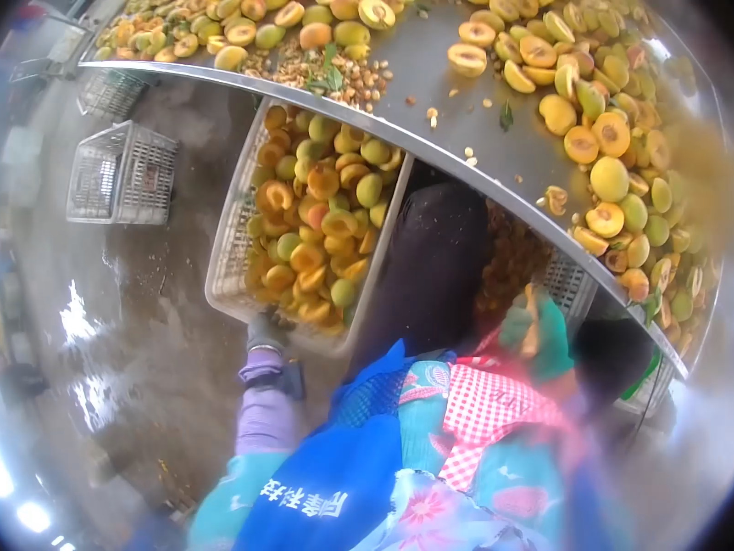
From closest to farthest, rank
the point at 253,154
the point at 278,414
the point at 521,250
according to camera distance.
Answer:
the point at 278,414 → the point at 253,154 → the point at 521,250

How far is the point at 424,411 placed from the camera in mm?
232

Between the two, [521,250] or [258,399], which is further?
[521,250]

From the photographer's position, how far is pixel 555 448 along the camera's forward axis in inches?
6.95

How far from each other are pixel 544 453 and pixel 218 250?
65.8cm

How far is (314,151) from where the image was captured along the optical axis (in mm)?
532

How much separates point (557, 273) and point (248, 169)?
82.1 centimetres

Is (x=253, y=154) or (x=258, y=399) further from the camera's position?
(x=253, y=154)

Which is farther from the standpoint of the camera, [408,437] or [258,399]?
[258,399]

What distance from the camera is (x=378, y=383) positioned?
28.2cm

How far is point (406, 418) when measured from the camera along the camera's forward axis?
22.7 centimetres

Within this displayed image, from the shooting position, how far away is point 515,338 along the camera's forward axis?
12.99 inches

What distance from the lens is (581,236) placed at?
305 millimetres

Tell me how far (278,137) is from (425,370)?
580mm

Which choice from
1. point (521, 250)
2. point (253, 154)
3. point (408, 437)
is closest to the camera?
point (408, 437)

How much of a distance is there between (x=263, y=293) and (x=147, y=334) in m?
0.837

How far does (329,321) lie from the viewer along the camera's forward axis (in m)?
0.596

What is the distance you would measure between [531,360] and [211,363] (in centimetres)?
104.1

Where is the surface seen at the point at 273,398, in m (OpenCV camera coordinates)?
(-0.152, 0.203, 0.413)

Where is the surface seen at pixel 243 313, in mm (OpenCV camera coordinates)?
(-271, 85, 576)

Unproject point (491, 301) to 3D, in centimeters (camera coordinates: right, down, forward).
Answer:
(33.1, 7.0, 69.6)

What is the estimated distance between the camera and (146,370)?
100.8cm

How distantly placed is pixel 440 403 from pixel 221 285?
0.572 meters
